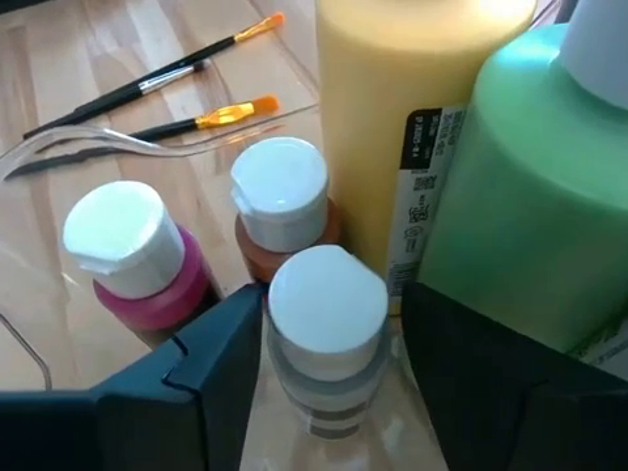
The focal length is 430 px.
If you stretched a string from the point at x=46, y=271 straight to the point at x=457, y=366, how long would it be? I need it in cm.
22.2 cm.
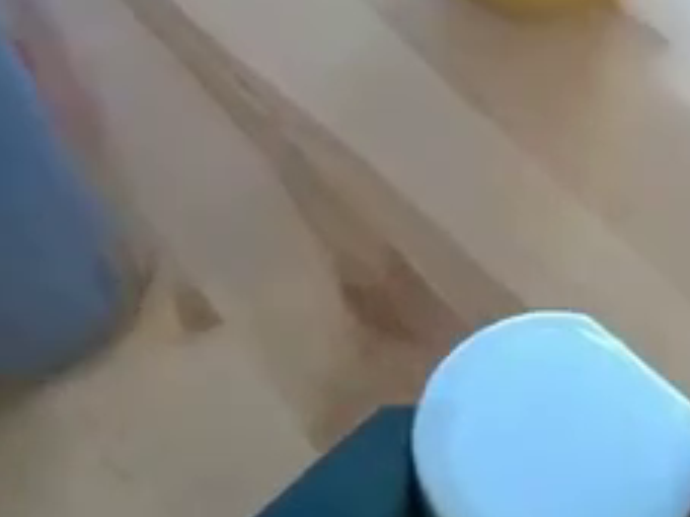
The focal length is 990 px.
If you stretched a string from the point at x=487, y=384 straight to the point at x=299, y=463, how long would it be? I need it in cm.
12.9 cm.
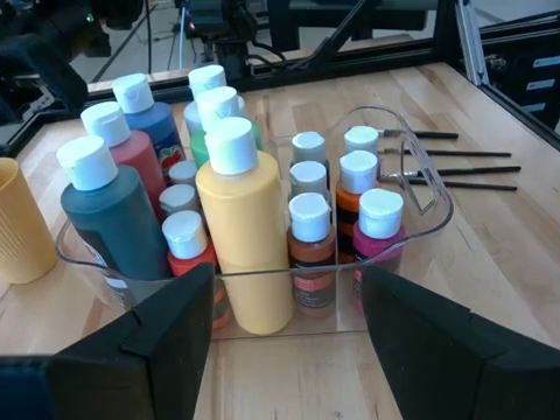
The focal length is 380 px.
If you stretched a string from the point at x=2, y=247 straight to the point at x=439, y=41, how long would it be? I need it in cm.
69.6 cm.
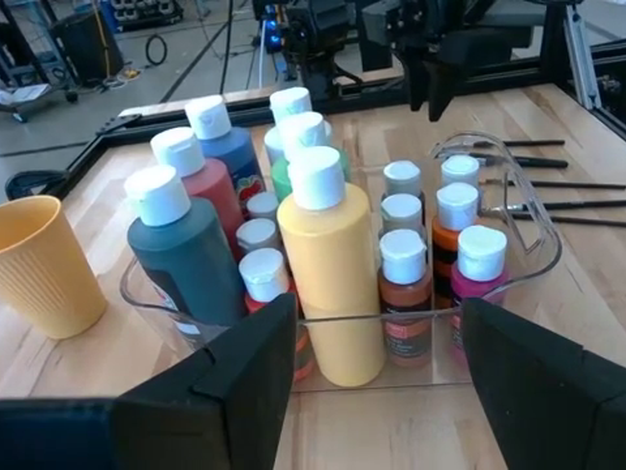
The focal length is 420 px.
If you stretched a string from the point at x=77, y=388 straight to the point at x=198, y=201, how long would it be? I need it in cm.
20.4 cm.
